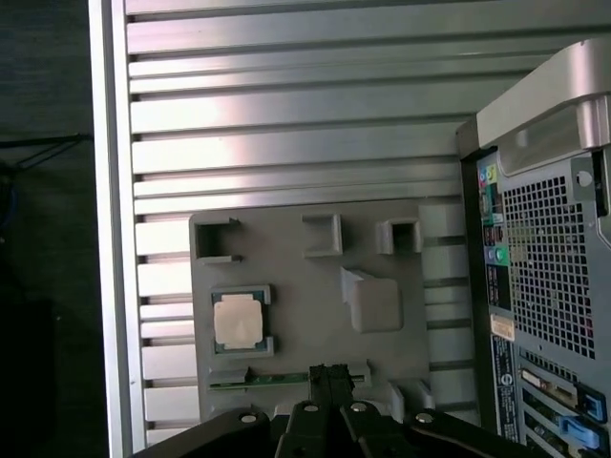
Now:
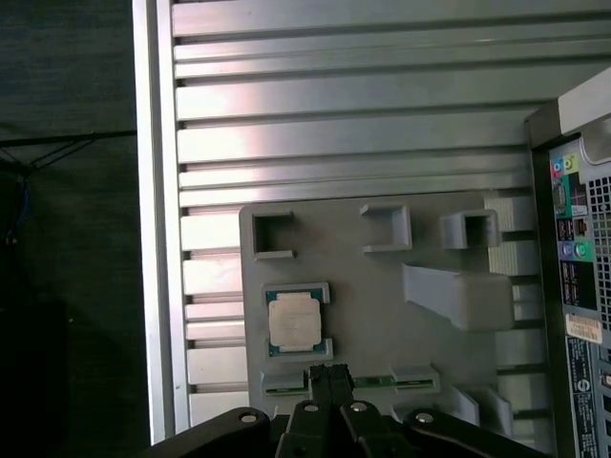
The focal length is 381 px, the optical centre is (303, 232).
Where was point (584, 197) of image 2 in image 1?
[501, 206]
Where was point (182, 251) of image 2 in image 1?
[137, 255]
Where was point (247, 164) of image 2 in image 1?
[198, 174]
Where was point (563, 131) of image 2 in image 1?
[481, 144]
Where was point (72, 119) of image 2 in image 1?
[58, 121]
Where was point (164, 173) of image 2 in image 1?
[120, 182]
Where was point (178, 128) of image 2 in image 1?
[132, 140]
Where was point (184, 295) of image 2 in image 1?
[139, 296]
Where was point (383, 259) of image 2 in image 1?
[323, 262]
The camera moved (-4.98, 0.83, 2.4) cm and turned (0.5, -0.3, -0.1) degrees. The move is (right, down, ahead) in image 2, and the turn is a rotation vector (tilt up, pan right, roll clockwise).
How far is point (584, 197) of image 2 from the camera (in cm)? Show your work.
In image 1: (501, 206)
Lens distortion: small
Without the rotation = (501, 206) rotated by (-0.5, 0.3, 0.1) degrees = (503, 210)
Parallax in x = 503 - 584 = -81 px
Pixels from centre = 503 - 303 = 200 px
Depth = (focal length × move right - pixels from centre × move ahead) / parallax = (381 × (-4.98) - 200 × 2.4) / (-81) = (-1897.38 - 480) / (-81) = -2377.38 / (-81) = 29.4 cm
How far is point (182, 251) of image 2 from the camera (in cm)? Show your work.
In image 1: (137, 255)
Lens distortion: small
Without the rotation = (137, 255) rotated by (-0.5, 0.3, 0.1) degrees = (139, 258)
Parallax in x = 139 - 182 = -43 px
Pixels from centre = 139 - 303 = -164 px
Depth = (focal length × move right - pixels from centre × move ahead) / parallax = (381 × (-4.98) - (-164) × 2.4) / (-43) = (-1897.38 - (-393.6)) / (-43) = -1503.78 / (-43) = 35.0 cm
